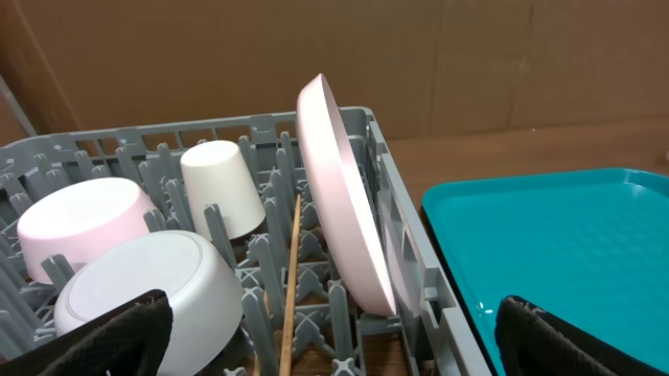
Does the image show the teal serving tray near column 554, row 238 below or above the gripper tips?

In the image, the teal serving tray near column 554, row 238 is above the gripper tips.

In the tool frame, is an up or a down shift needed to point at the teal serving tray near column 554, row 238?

It's down.

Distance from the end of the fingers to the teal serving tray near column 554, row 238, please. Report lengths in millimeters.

Around 345 mm, I'd say.

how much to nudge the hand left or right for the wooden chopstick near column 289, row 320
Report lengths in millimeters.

It's 35 mm left.

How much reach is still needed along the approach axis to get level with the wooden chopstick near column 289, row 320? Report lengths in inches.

That'd be 4.6 in.

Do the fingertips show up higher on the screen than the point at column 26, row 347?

Yes.

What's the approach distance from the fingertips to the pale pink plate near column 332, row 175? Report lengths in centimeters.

Approx. 9.0 cm.

